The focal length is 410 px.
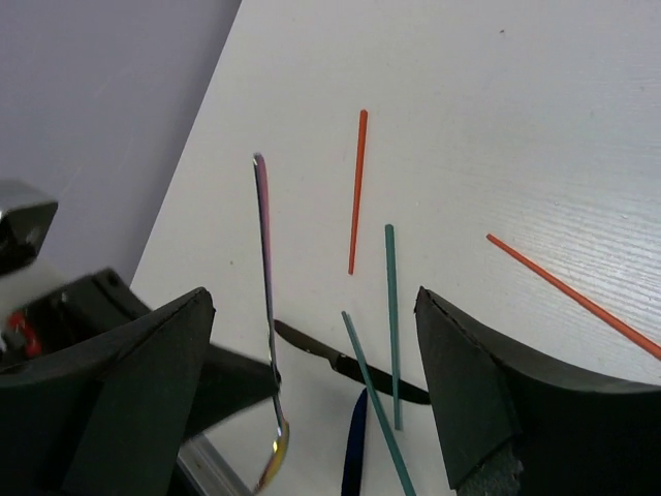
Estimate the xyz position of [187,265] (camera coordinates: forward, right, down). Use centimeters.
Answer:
(62.0, -22.0, 1.7)

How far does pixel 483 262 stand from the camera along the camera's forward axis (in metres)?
0.34

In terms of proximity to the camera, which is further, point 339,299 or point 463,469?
point 339,299

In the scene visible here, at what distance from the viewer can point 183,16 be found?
685 millimetres

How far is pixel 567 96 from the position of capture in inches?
12.86

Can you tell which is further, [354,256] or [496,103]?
[354,256]

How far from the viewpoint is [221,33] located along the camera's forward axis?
73.7cm

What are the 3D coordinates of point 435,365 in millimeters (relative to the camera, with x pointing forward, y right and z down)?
(124, 32, 34)

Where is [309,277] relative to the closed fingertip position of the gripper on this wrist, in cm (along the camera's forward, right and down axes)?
(30.7, -1.8, 1.0)

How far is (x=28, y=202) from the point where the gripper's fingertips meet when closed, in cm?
15.3

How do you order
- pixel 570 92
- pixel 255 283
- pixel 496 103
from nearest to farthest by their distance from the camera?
pixel 570 92, pixel 496 103, pixel 255 283

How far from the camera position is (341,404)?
39.3 cm

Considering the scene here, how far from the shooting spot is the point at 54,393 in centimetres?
6.4

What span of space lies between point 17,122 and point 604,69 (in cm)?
71.8

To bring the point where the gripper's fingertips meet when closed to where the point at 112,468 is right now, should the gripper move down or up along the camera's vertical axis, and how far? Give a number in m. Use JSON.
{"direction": "down", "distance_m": 0.027}

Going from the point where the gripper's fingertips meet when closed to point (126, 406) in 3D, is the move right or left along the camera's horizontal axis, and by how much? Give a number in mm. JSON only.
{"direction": "left", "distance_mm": 38}

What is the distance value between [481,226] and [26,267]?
1.056 ft

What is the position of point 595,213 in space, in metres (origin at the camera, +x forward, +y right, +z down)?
(0.296, 0.195, -0.030)

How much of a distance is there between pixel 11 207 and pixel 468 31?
0.41m

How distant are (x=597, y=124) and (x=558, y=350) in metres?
0.18

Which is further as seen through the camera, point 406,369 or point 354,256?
point 354,256

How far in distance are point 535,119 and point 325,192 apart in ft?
0.74

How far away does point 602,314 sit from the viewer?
0.28 meters

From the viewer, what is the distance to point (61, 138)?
617 mm

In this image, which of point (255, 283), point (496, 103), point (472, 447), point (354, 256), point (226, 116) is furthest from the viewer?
point (226, 116)

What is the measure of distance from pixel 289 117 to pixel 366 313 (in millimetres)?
298

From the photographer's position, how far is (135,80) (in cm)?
66.4
